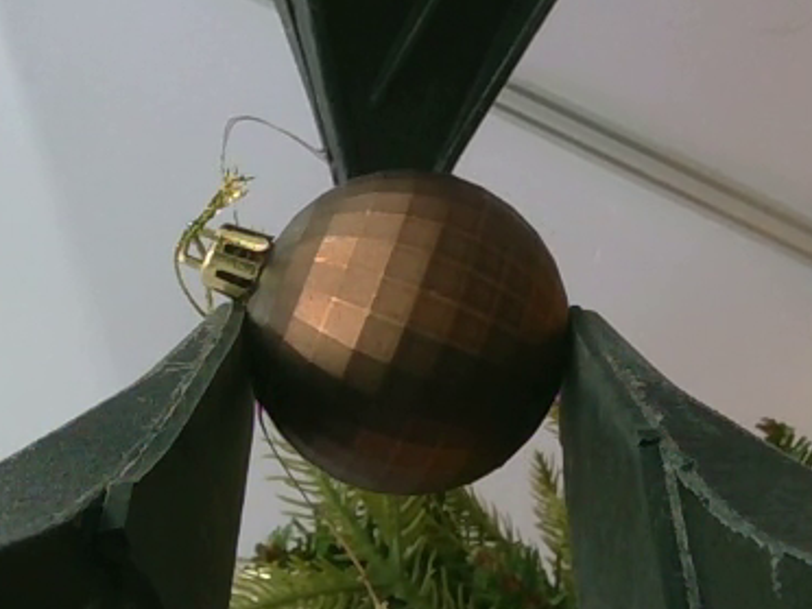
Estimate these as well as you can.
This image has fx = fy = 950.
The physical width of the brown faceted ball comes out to 0.04m.
